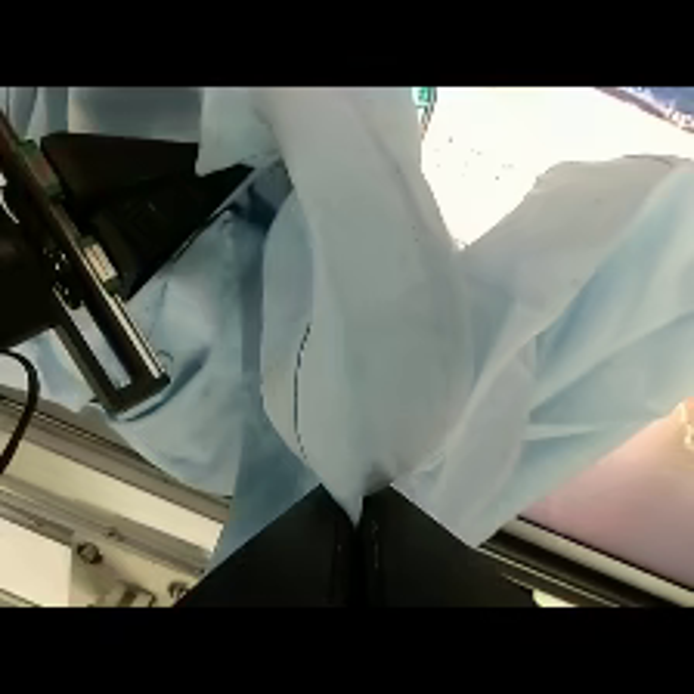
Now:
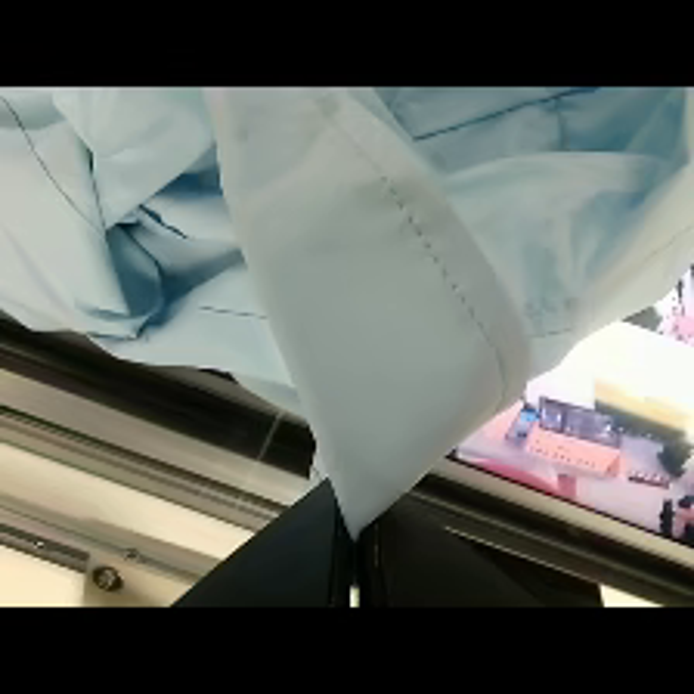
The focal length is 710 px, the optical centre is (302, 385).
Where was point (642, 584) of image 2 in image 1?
[568, 590]
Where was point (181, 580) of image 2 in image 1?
[154, 559]
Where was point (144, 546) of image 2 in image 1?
[122, 526]
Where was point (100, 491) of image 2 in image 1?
[83, 476]
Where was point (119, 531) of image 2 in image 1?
[100, 512]
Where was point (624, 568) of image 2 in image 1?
[550, 575]
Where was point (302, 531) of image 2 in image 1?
on the gripper
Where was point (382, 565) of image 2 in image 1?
on the gripper
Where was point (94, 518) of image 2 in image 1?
[79, 500]
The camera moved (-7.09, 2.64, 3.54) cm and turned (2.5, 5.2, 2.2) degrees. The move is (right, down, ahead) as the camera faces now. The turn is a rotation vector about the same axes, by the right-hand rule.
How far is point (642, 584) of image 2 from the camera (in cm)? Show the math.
In image 1: (568, 590)
Lens distortion: small
With the camera's turn undone = (568, 590) rotated by (-2.5, -5.2, -2.2) degrees = (508, 608)
Disparity in x = 508 − 642 = -134 px
Pixels from centre = 508 − 302 = 206 px
Depth = (focal length × move right − pixels from centre × move ahead) / disparity = (710 × (-7.09) − 206 × 3.54) / (-134) = (-5033.9 − 729.24) / (-134) = -5763.14 / (-134) = 43.0 cm
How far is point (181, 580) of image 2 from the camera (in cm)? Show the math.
In image 1: (154, 559)
Lens distortion: small
With the camera's turn undone = (154, 559) rotated by (-2.5, -5.2, -2.2) degrees = (91, 604)
Disparity in x = 91 − 181 = -90 px
Pixels from centre = 91 − 302 = -211 px
Depth = (focal length × move right − pixels from centre × move ahead) / disparity = (710 × (-7.09) − (-211) × 3.54) / (-90) = (-5033.9 − (-746.94)) / (-90) = -4286.96 / (-90) = 47.6 cm
